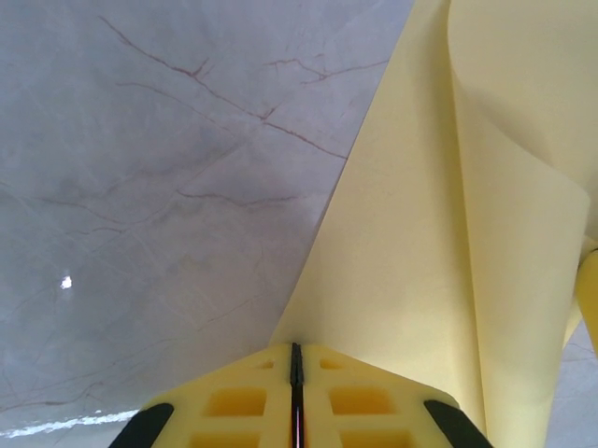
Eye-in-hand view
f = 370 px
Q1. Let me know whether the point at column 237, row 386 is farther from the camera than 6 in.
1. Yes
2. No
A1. 2

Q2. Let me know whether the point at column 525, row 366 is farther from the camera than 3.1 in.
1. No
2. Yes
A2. 2

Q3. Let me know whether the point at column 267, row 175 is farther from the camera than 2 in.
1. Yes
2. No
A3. 1

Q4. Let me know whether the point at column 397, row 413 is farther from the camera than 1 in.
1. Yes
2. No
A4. 1

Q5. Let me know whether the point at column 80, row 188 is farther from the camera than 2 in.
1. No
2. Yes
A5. 2

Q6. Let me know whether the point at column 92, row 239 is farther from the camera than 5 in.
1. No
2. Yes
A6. 1

